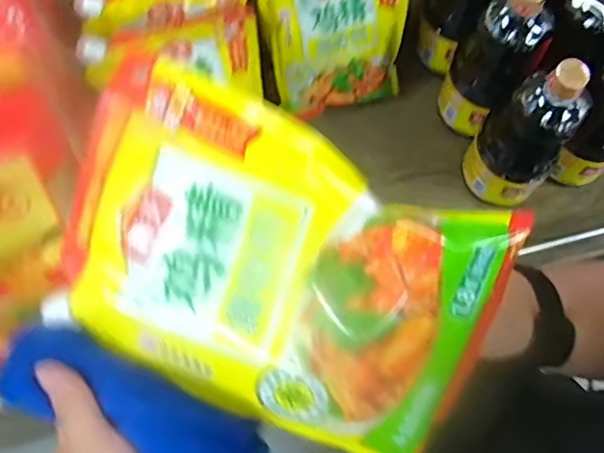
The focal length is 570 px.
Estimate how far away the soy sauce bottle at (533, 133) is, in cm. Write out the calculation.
Opposite edges: (576, 58), (481, 202)
True span: about 20.0 cm
Apparent span = sqrt((576 - 481)^2 + (202 - 58)^2) = 173 px
Depth = focal length * true span / apparent span = 570 * 20.0 / 173 = 65.9 cm
